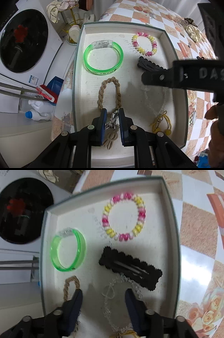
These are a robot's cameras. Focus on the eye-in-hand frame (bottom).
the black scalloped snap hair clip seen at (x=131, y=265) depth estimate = 0.129 meters
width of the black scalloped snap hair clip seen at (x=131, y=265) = 0.026 meters
